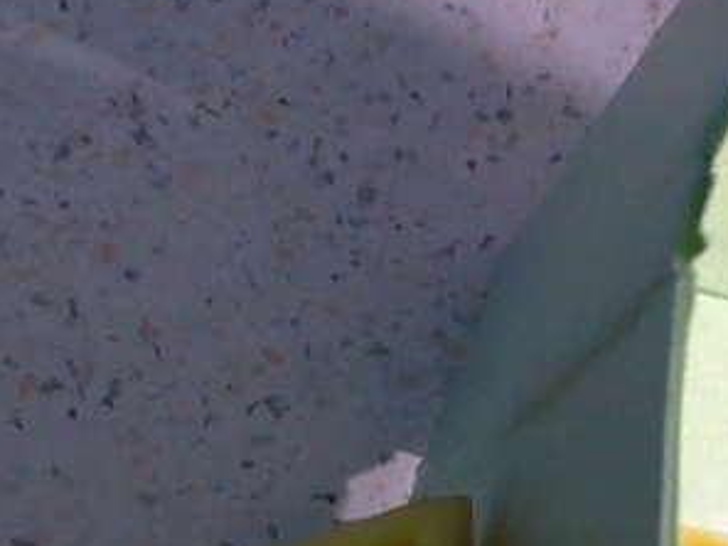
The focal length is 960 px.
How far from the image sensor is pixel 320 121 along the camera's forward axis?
0.527ft

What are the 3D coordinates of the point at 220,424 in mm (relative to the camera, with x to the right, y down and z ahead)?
(-20, 21, 144)

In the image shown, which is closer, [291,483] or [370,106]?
[291,483]

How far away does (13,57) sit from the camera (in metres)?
0.158

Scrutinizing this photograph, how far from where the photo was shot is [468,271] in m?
0.155

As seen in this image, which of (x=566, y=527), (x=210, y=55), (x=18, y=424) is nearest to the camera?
(x=566, y=527)

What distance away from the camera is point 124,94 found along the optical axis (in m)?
0.158

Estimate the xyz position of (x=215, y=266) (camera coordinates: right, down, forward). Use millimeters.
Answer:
(-22, -1, 151)

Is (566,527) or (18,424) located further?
(18,424)

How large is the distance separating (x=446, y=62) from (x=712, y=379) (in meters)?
0.071

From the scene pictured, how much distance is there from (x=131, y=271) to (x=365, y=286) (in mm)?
35

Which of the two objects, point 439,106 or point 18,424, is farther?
point 439,106

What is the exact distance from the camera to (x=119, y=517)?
0.138 m

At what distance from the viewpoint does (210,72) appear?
0.161 m

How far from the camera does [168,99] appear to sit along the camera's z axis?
0.159m

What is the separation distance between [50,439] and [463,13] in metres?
0.097

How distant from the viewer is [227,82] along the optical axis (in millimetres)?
161

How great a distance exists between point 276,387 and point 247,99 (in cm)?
4.8

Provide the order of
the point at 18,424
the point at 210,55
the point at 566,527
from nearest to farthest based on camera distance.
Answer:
the point at 566,527 < the point at 18,424 < the point at 210,55

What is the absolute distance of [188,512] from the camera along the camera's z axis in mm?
139

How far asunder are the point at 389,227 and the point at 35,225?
0.053 m

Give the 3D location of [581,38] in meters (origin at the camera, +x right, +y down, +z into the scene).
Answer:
(0.040, -0.044, 0.172)

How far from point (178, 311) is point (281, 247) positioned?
0.018 meters
